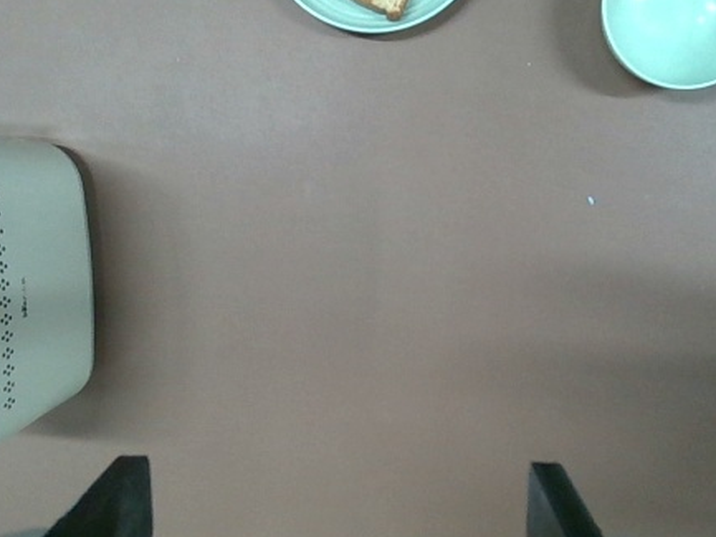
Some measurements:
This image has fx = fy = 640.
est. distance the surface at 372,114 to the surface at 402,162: 0.051 m.
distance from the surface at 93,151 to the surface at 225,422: 0.290 m.
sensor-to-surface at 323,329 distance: 0.614 m.
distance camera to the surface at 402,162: 0.584 m.
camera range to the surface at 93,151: 0.612 m.
